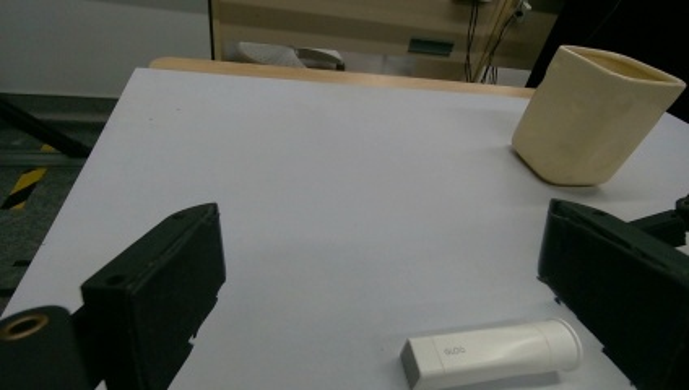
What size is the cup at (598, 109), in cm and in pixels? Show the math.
Physical size ≈ 13.8 cm
Edge pixels: (559, 184), (627, 57)
Size in the image = sqrt((627 - 559)^2 + (184 - 57)^2) = 144 px
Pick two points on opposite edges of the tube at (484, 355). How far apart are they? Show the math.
Physical size ≈ 9.2 cm
Edge pixels: (404, 367), (579, 342)
Size in the image = sqrt((579 - 404)^2 + (367 - 342)^2) = 177 px
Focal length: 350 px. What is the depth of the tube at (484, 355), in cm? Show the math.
Depth = focal length * physical size / size in the image = 350 * 9.2 / 177 = 18.2 cm
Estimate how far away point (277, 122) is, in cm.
34.3
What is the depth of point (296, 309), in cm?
19.3
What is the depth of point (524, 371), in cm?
17.5
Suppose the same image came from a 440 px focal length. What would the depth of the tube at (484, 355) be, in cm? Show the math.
Depth = focal length * physical size / size in the image = 440 * 9.2 / 177 = 22.9 cm
